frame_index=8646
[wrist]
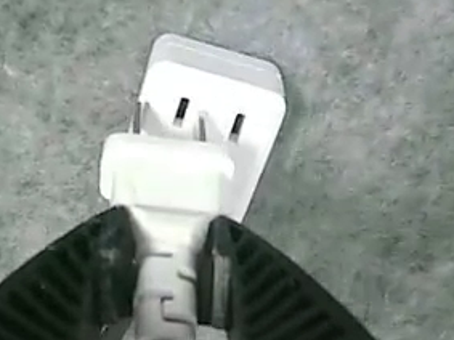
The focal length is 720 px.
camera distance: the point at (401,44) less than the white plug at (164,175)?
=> Nope.
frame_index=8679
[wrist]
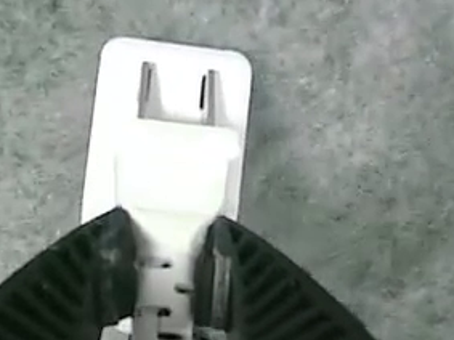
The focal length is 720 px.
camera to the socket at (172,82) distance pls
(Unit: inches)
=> 6.0 in.
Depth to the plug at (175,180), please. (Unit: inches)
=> 5.1 in.
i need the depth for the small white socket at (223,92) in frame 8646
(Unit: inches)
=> 5.9 in.
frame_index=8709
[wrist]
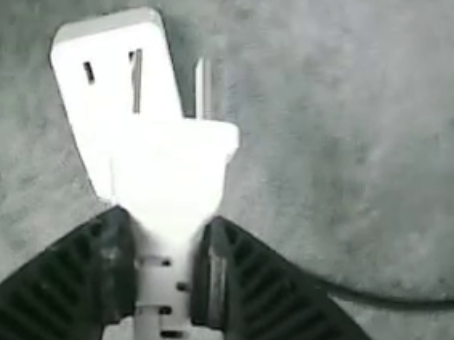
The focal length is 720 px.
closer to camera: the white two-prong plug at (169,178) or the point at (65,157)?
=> The white two-prong plug at (169,178).
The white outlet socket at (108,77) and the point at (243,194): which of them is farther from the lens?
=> The point at (243,194).
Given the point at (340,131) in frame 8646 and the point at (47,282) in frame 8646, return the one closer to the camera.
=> The point at (47,282) in frame 8646.
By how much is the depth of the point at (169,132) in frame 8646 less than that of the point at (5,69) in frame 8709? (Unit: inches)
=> 2.0 in.
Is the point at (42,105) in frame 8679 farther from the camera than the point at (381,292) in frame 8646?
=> Nope.
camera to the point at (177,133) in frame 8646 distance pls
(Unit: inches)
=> 6.1 in.
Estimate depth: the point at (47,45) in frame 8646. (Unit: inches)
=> 6.3 in.
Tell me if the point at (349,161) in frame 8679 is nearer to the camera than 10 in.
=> Yep.
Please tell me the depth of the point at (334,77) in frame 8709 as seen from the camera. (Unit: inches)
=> 8.5 in.
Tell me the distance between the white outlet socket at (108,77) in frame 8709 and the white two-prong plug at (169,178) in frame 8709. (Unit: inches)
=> 2.6 in.
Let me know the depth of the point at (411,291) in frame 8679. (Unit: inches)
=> 7.4 in.
